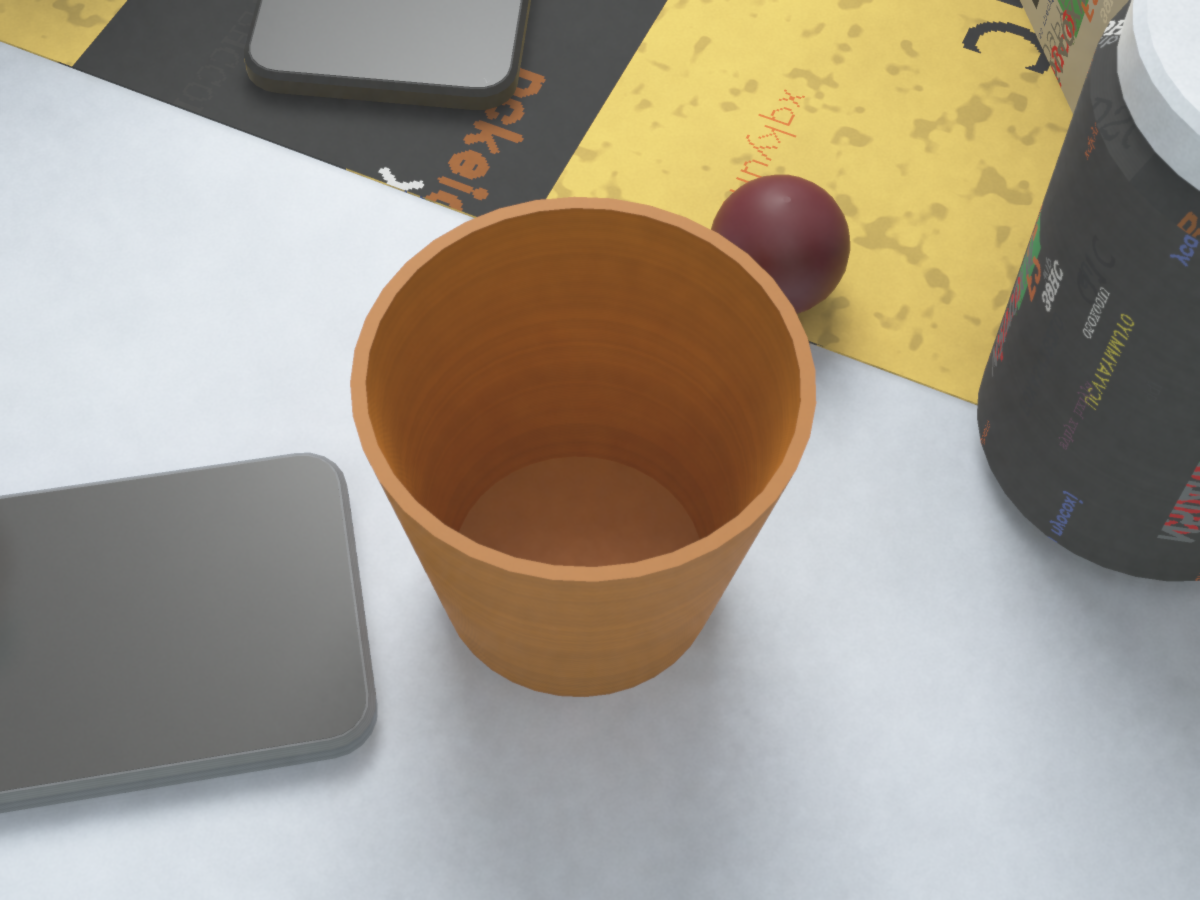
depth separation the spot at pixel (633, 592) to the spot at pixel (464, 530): 3.2 inches.
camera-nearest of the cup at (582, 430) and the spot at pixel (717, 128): The cup at (582, 430).
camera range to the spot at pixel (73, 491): 16.8 inches.
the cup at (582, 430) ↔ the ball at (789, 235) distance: 2.7 inches.
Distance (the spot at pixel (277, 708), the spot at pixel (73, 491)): 2.9 inches.
